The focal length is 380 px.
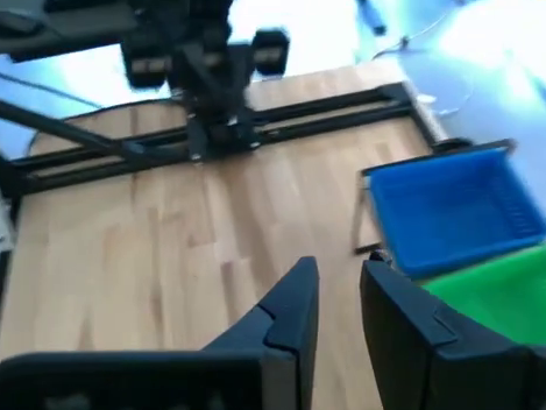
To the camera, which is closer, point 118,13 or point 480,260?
point 480,260

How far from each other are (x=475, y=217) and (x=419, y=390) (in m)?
0.409

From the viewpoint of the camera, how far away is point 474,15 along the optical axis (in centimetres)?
231.2

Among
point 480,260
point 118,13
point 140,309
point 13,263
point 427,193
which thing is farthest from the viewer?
point 13,263

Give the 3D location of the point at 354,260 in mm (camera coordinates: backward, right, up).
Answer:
(-572, 126, -85)

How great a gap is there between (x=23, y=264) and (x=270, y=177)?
414 mm

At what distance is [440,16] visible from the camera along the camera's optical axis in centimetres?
232.8

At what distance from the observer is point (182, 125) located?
75.8cm

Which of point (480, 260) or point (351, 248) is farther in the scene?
point (351, 248)

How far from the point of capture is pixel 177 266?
59.3 centimetres

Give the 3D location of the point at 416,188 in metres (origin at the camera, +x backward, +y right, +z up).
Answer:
(-0.446, 0.174, 0.020)

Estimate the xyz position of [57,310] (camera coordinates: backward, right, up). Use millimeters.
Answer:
(-570, -311, -153)

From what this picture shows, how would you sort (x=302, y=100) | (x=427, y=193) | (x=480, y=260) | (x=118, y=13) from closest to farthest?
(x=480, y=260) < (x=427, y=193) < (x=118, y=13) < (x=302, y=100)

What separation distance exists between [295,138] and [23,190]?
0.487 m

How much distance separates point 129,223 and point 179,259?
11.7 centimetres

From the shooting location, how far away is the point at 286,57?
482mm

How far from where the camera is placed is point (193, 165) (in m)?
0.703

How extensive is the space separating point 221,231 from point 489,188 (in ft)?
1.299

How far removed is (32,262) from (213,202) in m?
0.295

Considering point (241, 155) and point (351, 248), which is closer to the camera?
point (351, 248)

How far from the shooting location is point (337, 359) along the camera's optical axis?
0.495m

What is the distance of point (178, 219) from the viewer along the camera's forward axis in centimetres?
64.0

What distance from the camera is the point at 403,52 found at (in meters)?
2.154
